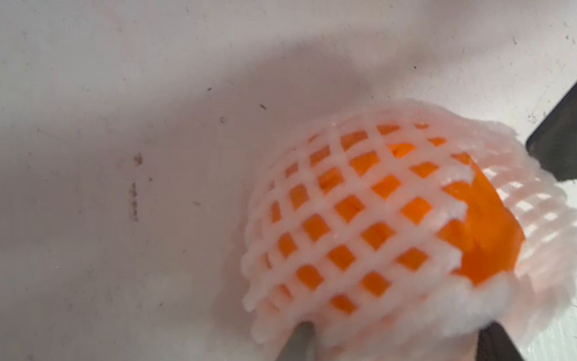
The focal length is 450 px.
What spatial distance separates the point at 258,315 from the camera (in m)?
0.118

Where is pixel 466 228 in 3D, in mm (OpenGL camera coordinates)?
(39, -10, -97)

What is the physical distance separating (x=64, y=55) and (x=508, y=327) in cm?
13.4

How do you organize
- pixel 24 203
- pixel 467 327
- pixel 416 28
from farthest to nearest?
1. pixel 416 28
2. pixel 24 203
3. pixel 467 327

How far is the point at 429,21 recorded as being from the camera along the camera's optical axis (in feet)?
0.571

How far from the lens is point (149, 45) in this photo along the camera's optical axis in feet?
0.479

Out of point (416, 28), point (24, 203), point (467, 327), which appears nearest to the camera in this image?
point (467, 327)

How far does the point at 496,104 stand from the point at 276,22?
10.0cm

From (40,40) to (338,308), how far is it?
0.106 m

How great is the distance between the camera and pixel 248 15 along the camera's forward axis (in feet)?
0.505

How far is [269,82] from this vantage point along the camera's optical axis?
15.5cm

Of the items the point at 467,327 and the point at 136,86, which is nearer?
the point at 467,327

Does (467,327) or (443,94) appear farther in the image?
(443,94)

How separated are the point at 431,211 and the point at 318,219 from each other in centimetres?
2.6

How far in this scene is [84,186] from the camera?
142mm

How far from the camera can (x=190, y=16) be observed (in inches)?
5.86

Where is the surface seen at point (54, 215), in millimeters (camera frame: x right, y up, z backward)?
(-59, -7, -140)

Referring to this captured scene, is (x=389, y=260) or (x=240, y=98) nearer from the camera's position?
(x=389, y=260)

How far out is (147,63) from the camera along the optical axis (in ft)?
0.478

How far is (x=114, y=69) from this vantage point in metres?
0.144

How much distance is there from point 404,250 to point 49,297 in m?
0.095

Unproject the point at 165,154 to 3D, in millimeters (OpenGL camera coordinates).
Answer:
(-34, 8, -147)
